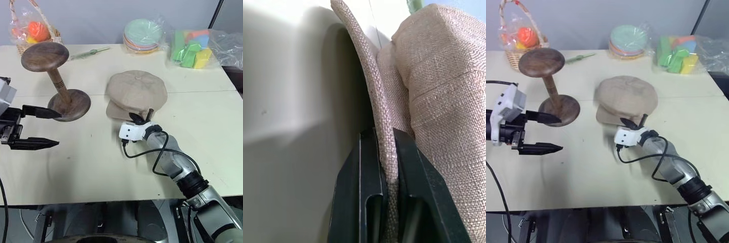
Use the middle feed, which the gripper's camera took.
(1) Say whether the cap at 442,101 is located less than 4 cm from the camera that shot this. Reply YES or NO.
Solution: NO.
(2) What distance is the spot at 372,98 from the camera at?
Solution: ~7.5 cm.
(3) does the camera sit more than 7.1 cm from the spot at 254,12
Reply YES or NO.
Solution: YES.
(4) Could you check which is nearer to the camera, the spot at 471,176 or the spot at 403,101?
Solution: The spot at 471,176.
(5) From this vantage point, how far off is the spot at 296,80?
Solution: ~10.0 cm.
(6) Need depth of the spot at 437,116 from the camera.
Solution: ~9.0 cm.
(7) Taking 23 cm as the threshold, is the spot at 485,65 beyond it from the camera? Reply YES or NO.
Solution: NO.
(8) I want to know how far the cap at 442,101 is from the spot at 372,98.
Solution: ~3.5 cm.
